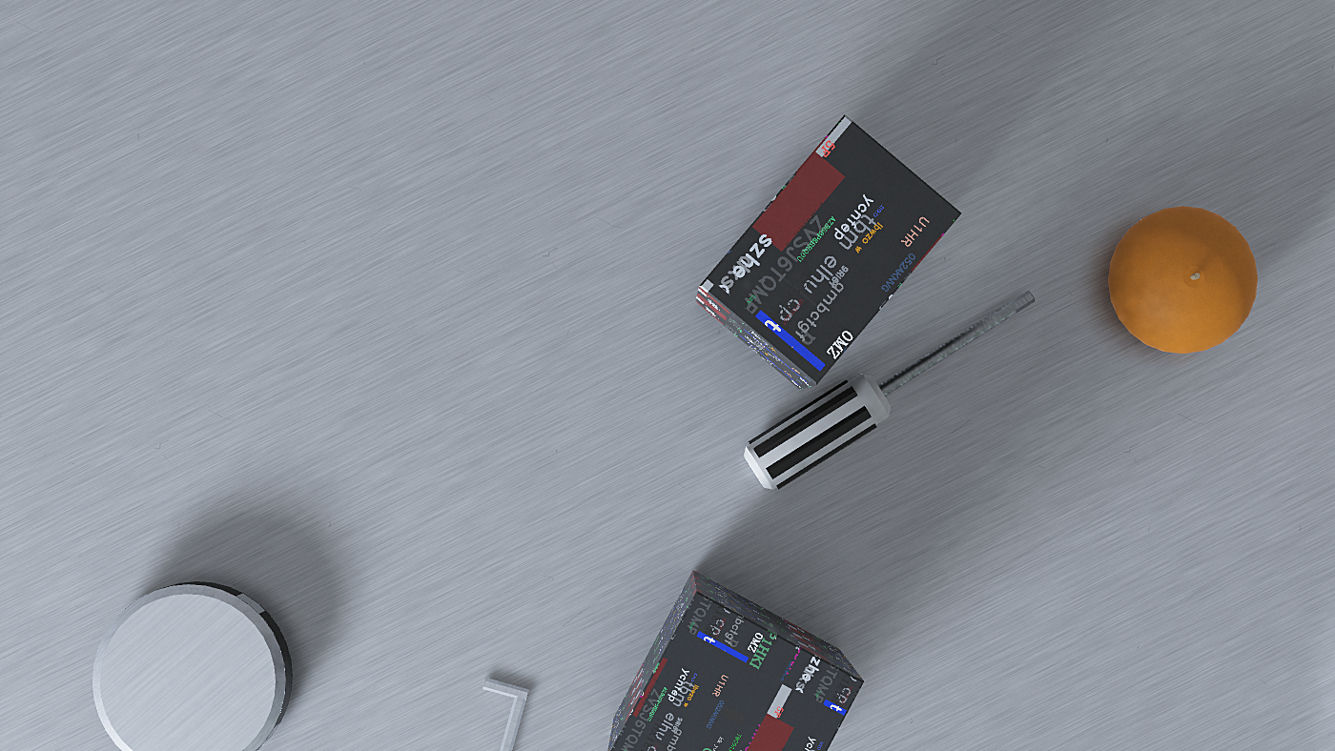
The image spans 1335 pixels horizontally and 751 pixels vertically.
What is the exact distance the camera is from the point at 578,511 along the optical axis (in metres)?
1.478

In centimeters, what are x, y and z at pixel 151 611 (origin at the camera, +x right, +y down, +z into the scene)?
(-22.6, 10.3, 144.3)

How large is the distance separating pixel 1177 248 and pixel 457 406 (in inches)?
12.88

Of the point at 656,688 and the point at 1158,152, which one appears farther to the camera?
the point at 1158,152

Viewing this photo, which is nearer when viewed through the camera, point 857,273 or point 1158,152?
point 857,273

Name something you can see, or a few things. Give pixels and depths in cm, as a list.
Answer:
- box [826,254]: 131.2 cm
- screwdriver [848,412]: 145.5 cm

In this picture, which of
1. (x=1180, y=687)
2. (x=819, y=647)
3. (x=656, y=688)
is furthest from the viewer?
(x=1180, y=687)

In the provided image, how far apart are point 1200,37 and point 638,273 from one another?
274mm

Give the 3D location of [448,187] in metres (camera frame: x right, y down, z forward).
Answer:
(-0.098, -0.085, 1.480)

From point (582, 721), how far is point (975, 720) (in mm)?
177

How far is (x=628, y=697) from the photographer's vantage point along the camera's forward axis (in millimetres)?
1416

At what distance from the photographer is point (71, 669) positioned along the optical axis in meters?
1.477

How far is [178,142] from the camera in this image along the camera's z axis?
1.481 meters

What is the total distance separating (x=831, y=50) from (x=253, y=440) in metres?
0.314

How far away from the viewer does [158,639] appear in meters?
1.442

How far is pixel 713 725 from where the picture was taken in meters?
1.289

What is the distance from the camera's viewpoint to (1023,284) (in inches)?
58.26

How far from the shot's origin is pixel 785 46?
1.481 metres
